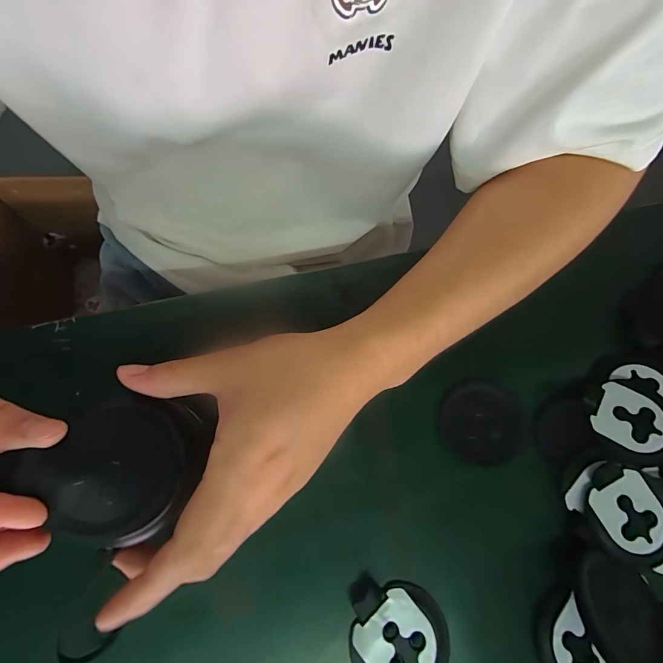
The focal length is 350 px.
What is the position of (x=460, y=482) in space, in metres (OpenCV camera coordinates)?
(0.090, 0.106, 0.249)

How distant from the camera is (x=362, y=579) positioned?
0.23 metres

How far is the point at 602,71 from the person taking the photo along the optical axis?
177 mm

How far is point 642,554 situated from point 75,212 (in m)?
1.18

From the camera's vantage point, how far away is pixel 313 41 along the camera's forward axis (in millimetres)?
188

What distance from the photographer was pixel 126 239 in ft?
1.22

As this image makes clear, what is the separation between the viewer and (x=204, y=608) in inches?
8.29

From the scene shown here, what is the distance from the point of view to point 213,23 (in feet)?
0.58

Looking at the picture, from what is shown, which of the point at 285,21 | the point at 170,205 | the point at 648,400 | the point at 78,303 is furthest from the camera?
the point at 78,303

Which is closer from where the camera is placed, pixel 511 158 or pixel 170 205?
pixel 511 158

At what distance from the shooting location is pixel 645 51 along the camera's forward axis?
17.2 cm

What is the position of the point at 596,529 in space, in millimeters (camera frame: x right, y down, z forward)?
(177, 132, 236)

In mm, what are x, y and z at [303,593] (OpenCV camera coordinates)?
(-17, 162, 219)

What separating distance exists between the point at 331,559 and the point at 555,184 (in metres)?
0.28

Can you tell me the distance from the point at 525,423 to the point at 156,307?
0.29 metres

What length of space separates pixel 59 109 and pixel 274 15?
17.0cm

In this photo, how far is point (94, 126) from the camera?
0.25 meters

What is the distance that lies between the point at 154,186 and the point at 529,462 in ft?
1.23

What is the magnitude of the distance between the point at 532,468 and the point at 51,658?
0.82 m

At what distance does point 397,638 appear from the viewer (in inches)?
8.43

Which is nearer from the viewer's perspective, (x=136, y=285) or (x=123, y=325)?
(x=123, y=325)

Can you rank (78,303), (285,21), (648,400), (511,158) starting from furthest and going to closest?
(78,303) → (648,400) → (511,158) → (285,21)

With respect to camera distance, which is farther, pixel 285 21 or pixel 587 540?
pixel 587 540
